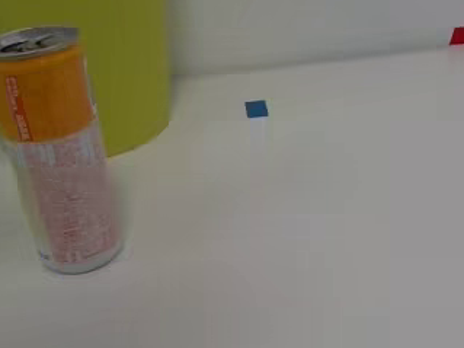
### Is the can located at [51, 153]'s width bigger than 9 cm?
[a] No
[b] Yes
[a] No

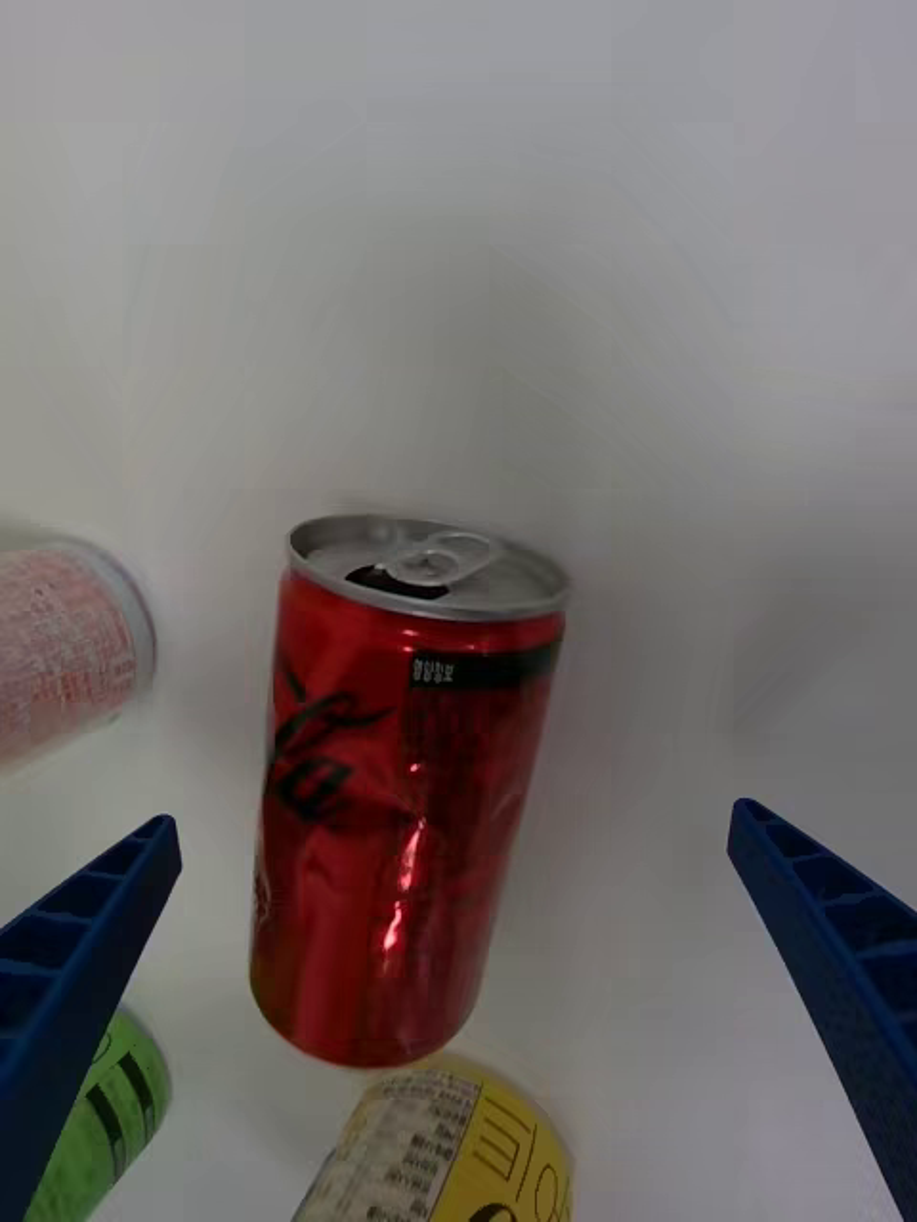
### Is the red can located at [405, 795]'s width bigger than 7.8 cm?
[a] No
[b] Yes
[a] No

